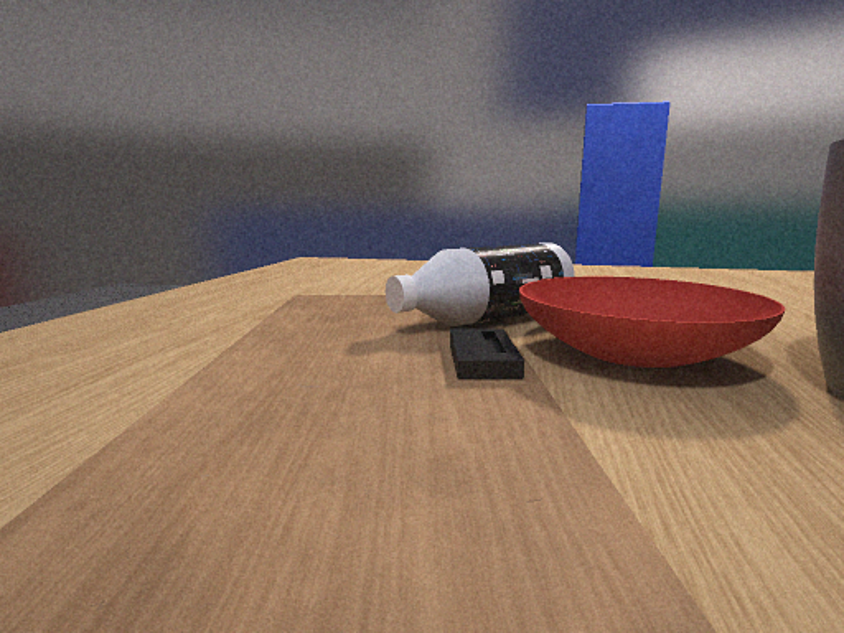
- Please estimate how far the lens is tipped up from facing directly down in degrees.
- 77 degrees
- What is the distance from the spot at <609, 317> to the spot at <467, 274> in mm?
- 140 millimeters
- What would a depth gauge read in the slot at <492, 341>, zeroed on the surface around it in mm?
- 5 millimeters
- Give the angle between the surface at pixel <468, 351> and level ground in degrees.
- 1 degree
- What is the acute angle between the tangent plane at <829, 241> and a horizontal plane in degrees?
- 86 degrees
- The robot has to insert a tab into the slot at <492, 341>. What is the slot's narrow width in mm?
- 10 millimeters
